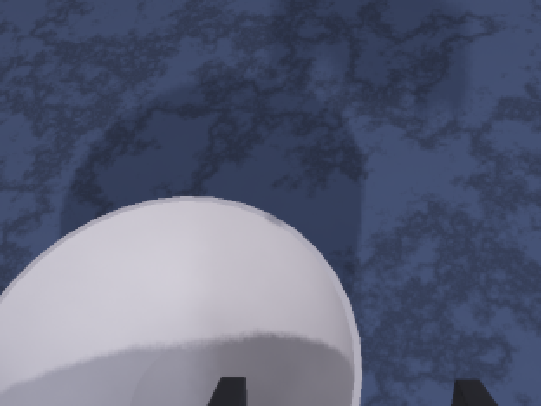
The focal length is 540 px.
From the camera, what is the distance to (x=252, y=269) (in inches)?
11.05

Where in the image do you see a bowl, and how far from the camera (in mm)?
[130,360], 290 mm

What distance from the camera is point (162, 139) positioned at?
15.19 inches

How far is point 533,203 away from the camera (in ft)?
0.965

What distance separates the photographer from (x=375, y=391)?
0.255 metres

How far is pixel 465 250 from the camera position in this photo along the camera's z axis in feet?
0.943

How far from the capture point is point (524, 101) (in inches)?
13.23

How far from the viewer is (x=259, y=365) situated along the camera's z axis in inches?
10.75
